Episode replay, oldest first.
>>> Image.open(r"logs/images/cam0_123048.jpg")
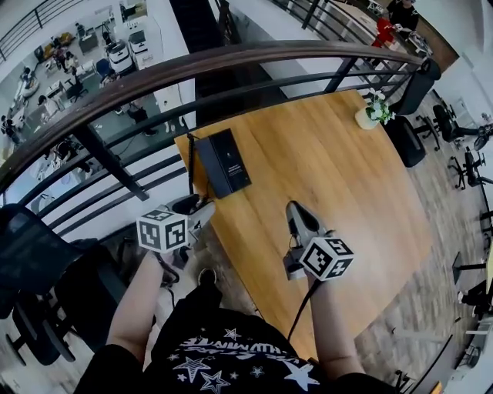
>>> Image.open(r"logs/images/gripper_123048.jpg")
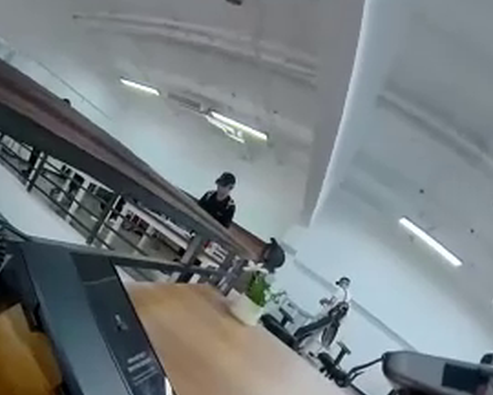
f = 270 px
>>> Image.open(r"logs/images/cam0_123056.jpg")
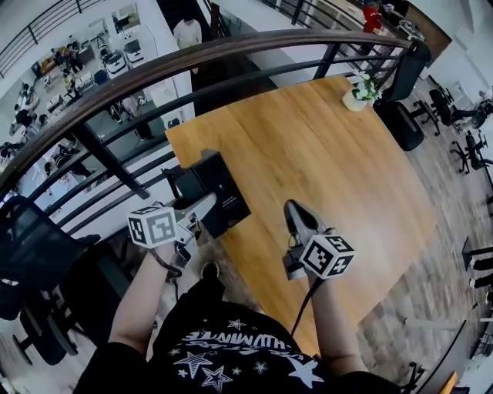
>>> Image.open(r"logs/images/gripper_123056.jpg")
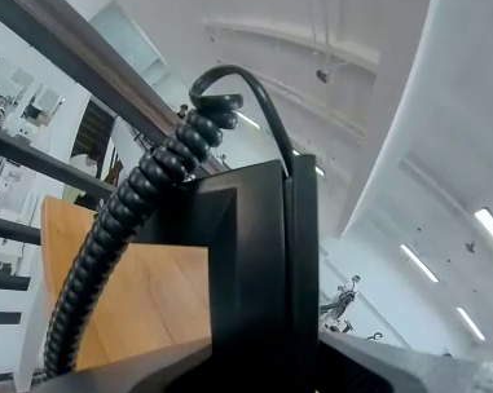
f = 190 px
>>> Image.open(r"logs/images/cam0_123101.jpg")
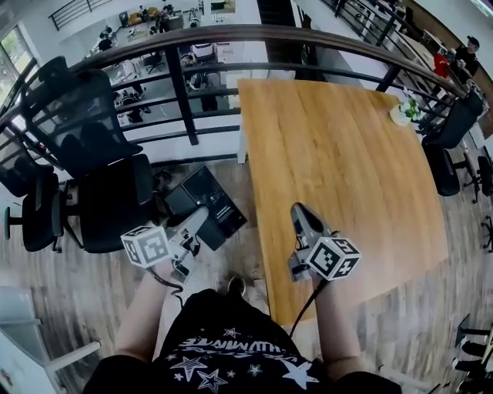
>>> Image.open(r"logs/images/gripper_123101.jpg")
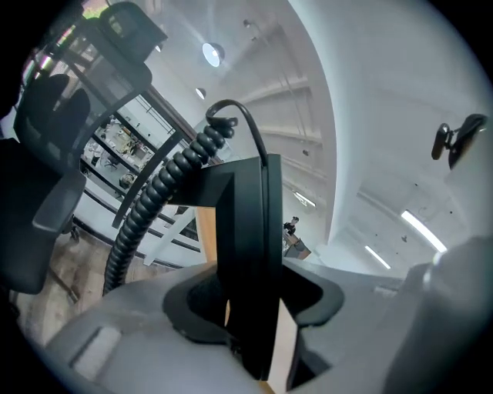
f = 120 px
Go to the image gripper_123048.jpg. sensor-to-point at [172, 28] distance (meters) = 4.40
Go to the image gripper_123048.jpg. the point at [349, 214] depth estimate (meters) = 5.66
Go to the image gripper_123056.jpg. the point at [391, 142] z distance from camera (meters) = 1.60
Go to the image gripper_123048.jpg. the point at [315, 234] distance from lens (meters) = 5.70
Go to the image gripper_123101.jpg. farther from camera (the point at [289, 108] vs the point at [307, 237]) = point at [307, 237]
